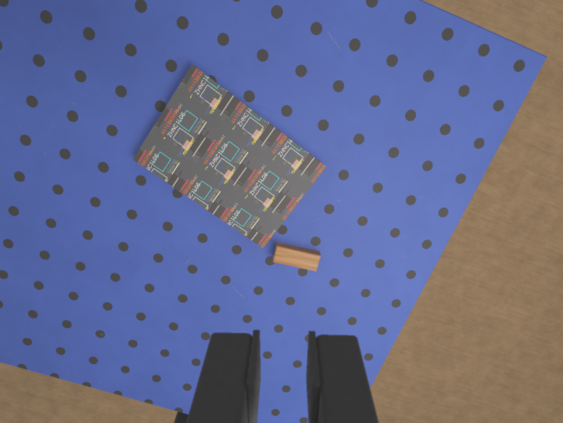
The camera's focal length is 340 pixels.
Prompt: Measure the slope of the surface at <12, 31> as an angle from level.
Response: 0°

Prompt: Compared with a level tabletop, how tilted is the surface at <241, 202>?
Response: 0°

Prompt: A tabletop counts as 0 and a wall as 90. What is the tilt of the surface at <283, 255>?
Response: 0°

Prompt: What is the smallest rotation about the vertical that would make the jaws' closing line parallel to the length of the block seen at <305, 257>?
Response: 13°

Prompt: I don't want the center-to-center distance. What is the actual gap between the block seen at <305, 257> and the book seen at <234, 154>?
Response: 0.4 inches

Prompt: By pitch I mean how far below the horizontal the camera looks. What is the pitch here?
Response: 74°

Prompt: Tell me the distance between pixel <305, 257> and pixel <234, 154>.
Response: 6.0 inches

